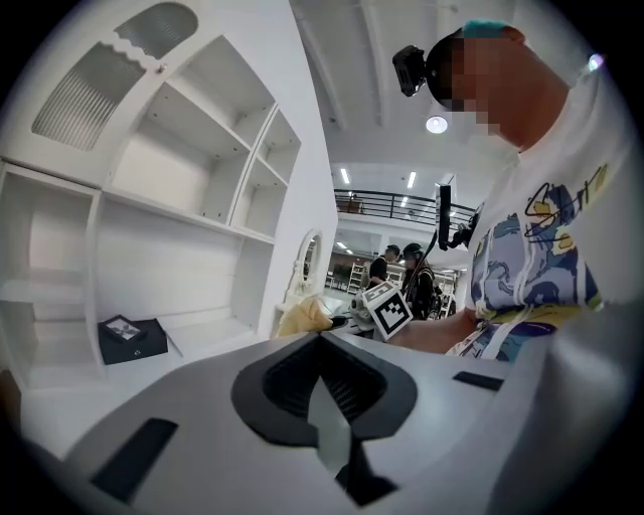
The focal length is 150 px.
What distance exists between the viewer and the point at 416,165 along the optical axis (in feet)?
13.104

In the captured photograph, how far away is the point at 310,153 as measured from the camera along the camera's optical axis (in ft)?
4.485

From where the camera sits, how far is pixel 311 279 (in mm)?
1769

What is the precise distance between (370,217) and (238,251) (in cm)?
407.8

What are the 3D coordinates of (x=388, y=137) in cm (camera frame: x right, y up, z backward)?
(203.5, 356.5, -361.8)

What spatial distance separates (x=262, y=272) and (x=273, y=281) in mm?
447

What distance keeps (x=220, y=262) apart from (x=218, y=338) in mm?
388

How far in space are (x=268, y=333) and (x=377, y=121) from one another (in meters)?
5.425

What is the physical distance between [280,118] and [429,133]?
4.848 meters

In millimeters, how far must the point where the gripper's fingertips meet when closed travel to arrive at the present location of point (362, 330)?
147

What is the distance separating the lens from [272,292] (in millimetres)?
1206

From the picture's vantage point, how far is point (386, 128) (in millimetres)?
3407

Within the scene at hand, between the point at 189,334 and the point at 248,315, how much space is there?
321 mm

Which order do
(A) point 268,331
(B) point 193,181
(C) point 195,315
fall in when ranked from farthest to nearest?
1. (A) point 268,331
2. (C) point 195,315
3. (B) point 193,181

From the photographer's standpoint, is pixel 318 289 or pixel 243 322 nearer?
pixel 243 322

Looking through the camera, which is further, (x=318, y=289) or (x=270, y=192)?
(x=318, y=289)

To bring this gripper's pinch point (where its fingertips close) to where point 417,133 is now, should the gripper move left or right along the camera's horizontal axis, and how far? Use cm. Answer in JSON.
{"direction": "right", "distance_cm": 271.0}

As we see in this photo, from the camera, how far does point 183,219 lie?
45.2 centimetres

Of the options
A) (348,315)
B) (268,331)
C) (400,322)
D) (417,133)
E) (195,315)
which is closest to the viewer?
(400,322)

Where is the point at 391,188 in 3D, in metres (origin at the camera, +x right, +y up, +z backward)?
(2.576, 2.465, -4.932)

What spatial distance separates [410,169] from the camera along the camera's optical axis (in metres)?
4.231

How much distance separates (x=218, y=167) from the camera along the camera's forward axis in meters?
0.556

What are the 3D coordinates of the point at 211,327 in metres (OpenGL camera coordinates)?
(-0.547, -0.357, -0.631)

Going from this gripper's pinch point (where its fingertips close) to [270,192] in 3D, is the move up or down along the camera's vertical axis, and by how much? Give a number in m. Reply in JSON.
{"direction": "up", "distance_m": 0.416}

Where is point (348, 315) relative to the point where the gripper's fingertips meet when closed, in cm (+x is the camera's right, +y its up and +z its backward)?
(4.7, -6.2, -17.5)

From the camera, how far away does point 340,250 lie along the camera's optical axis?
553.4 centimetres

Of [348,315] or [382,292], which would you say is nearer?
[382,292]
